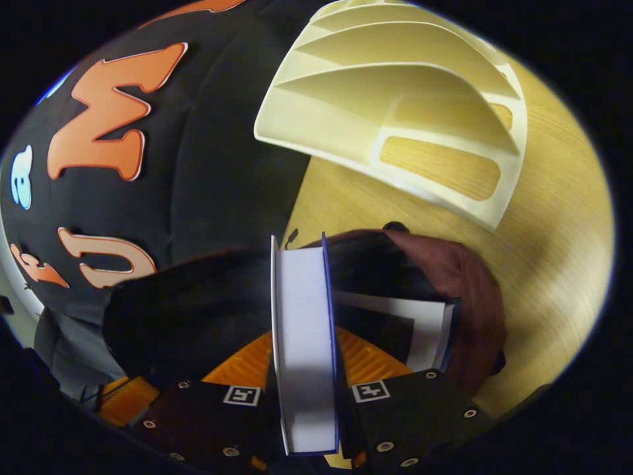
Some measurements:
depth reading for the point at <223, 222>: 0.478 metres.
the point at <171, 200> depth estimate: 0.370 metres.
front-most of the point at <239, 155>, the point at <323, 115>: The point at <323, 115>.
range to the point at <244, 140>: 0.377 metres.
